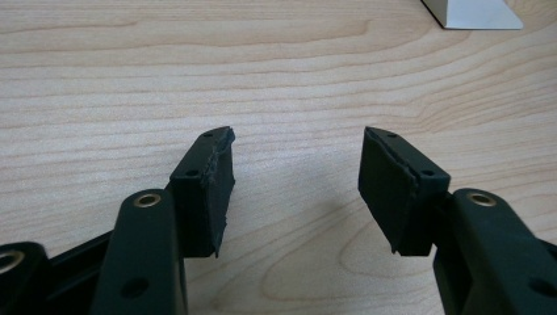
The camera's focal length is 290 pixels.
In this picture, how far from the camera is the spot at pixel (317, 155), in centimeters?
12.3 centimeters
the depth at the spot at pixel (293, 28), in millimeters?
160 millimeters
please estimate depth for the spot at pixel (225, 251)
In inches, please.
3.8 inches
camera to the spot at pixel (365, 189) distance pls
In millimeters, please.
105 millimeters
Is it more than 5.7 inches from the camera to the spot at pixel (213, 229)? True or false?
false
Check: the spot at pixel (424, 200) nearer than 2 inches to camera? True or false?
false
